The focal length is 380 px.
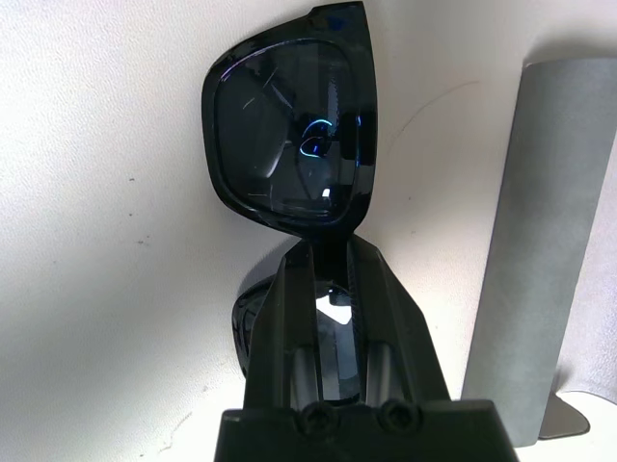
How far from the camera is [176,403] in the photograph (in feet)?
0.500

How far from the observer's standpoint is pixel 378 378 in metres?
0.082

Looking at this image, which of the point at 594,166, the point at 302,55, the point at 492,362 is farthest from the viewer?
the point at 492,362

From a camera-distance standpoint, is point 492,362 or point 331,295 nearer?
point 331,295

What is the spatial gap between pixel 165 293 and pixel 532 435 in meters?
0.168

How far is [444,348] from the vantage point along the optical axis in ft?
0.559

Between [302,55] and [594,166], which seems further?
[594,166]

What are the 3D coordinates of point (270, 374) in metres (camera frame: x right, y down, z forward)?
(-0.007, 0.030, 0.078)

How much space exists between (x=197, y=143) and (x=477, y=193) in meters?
0.108

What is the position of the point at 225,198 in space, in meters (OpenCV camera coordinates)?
(-0.026, -0.010, 0.125)

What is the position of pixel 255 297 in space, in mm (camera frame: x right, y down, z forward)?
(-18, 25, 141)

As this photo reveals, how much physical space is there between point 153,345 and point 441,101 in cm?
14.0

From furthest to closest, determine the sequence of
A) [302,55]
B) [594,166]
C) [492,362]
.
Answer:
[492,362] → [594,166] → [302,55]

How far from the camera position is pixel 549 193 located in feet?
0.474

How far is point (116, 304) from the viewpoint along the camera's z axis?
0.446ft

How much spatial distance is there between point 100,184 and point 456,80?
5.04 inches

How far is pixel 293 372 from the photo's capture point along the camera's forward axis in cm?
8.1

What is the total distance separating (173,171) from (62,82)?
41 millimetres

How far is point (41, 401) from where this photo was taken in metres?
0.141

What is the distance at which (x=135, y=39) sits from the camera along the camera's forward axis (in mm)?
114

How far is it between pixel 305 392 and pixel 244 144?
0.071 m

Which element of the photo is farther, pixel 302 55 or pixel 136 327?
pixel 136 327

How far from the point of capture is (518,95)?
0.468ft
